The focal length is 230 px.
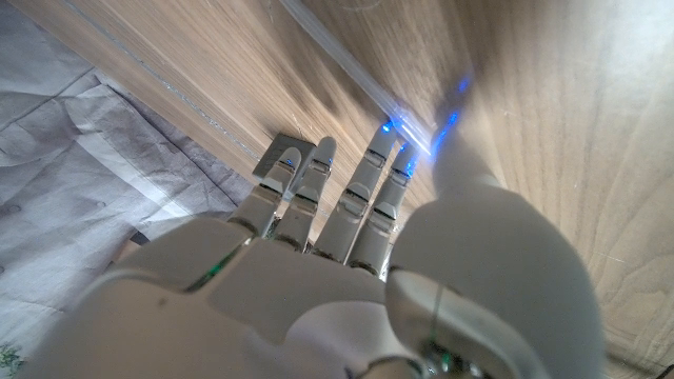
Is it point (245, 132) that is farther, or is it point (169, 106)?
point (169, 106)

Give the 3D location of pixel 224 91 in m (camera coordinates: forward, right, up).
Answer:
(0.246, -0.122, 0.104)

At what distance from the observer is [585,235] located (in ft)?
0.509

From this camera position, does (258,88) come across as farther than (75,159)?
No

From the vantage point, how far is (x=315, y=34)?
12.4 cm

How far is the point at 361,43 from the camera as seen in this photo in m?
0.119

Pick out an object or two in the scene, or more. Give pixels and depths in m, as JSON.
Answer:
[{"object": "pipette", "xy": [348, 64], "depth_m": 0.129}]

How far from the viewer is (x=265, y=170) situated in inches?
9.76

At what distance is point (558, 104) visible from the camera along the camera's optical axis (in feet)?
0.320

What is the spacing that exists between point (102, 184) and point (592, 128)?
0.691 metres

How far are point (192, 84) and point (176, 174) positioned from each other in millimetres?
354

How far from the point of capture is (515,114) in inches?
4.33

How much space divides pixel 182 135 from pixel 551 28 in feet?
2.145

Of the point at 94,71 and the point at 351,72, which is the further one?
the point at 94,71

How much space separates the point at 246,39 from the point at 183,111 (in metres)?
0.306

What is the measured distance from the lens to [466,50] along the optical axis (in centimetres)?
9.8

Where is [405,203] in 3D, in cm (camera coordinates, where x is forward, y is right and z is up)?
(25.3, 7.0, -0.6)

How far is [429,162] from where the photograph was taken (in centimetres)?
15.9
